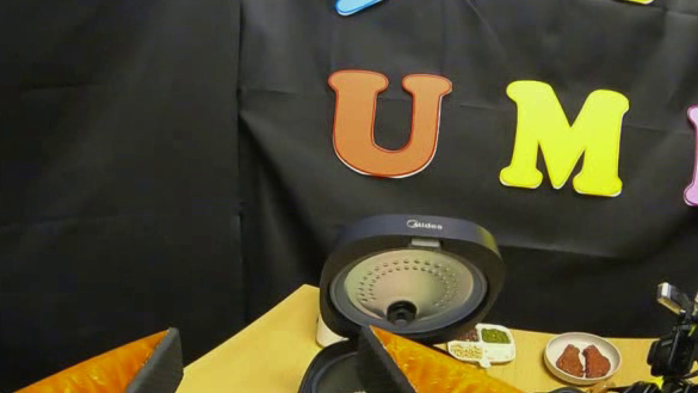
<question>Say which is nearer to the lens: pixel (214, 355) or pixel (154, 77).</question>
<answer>pixel (214, 355)</answer>
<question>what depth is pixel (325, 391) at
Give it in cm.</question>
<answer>44.2</answer>
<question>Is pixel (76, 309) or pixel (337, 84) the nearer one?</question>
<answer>pixel (76, 309)</answer>
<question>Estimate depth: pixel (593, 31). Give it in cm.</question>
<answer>73.3</answer>
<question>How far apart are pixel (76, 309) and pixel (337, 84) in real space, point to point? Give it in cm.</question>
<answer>91.7</answer>
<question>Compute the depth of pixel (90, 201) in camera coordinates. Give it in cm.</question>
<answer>69.3</answer>
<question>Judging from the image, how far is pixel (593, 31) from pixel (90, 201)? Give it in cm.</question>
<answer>129.6</answer>
